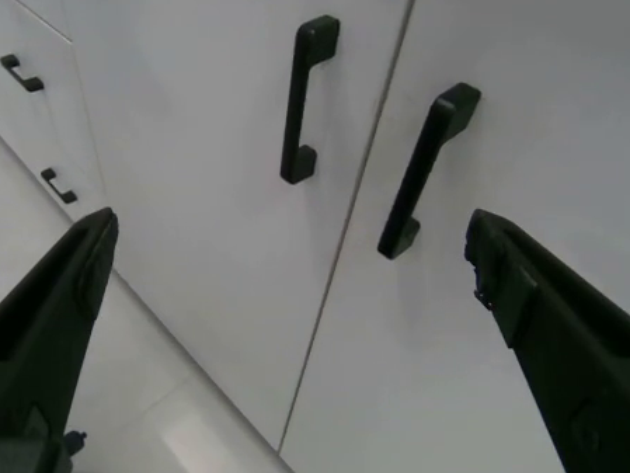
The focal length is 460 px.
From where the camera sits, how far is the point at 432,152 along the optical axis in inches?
7.94

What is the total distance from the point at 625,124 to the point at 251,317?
1.205ft

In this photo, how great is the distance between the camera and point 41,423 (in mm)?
74

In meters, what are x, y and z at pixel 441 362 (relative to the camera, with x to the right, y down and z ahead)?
(0.076, 0.077, 0.291)

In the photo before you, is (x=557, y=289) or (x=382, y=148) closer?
(x=557, y=289)

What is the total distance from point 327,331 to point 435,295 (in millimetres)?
126

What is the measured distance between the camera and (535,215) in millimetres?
205

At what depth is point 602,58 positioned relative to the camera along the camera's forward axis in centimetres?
16.2

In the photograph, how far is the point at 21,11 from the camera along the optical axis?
545 mm

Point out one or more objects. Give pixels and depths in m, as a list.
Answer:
- cabinet handles [316,34]: 0.227 m

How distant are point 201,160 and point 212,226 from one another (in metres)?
0.074

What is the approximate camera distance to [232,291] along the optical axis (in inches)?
18.58

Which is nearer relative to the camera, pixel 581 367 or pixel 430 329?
pixel 581 367

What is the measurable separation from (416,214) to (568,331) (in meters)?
0.172

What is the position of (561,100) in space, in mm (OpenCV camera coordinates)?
(88, -49, 176)

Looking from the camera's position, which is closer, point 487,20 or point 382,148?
point 487,20

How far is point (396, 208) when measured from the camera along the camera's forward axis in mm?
227

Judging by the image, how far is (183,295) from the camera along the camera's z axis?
604 millimetres
